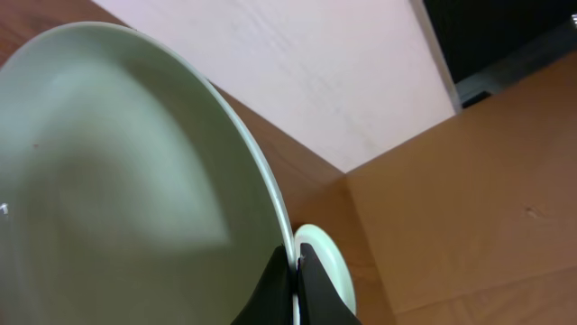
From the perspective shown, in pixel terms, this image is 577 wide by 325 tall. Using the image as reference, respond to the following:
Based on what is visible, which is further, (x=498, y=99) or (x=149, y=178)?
(x=498, y=99)

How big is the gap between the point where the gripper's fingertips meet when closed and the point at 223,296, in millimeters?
48

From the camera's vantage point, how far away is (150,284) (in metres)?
0.140

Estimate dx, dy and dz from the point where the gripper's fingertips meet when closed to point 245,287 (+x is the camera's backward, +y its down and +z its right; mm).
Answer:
(-27, 18, -17)

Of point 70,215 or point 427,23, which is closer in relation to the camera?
point 70,215

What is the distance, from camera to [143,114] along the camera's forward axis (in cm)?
13.6

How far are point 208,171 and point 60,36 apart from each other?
0.275 feet

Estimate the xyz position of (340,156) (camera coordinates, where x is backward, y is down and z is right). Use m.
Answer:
(-0.825, -0.013, 0.153)

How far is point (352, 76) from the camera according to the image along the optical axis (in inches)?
23.57

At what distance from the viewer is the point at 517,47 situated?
26.48 inches

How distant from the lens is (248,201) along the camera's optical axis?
0.394 feet

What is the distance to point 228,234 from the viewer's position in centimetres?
12.6

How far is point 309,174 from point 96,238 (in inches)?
23.15

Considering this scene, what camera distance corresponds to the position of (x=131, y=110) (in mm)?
136

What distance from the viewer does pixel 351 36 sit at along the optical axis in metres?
0.525

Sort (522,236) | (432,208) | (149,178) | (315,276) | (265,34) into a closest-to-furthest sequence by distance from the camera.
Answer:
(315,276) < (149,178) < (265,34) < (522,236) < (432,208)

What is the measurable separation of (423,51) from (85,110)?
0.616m

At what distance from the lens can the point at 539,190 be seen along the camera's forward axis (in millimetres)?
596

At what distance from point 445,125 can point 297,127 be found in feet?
1.299

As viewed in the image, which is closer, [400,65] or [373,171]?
[400,65]

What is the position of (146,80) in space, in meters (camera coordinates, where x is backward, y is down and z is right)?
(-0.129, -0.036, -0.062)

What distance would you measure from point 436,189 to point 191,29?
649 mm

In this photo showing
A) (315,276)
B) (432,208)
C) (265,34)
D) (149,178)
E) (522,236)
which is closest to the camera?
(315,276)

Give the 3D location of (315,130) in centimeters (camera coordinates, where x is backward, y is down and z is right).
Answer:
(-71.4, -7.5, 7.1)

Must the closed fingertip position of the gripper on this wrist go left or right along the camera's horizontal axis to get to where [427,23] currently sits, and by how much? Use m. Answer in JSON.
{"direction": "right", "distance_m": 0.263}

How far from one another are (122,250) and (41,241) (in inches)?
1.97

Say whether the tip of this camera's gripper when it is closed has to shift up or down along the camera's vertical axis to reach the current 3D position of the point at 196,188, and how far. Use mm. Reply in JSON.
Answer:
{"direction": "up", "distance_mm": 23}
